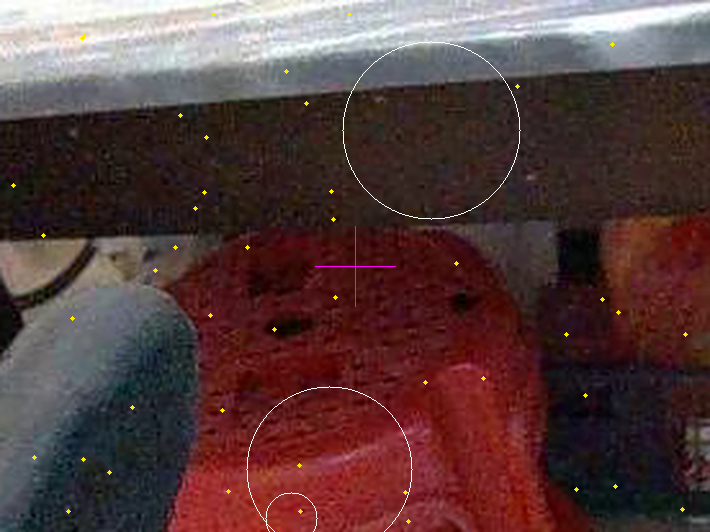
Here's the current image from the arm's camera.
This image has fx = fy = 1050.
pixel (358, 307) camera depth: 28 inches
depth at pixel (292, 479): 24 inches
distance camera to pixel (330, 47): 15 inches
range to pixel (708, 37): 13 inches
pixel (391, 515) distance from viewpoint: 24 inches
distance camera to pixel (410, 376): 25 inches
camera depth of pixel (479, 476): 25 inches
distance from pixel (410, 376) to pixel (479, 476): 3 inches
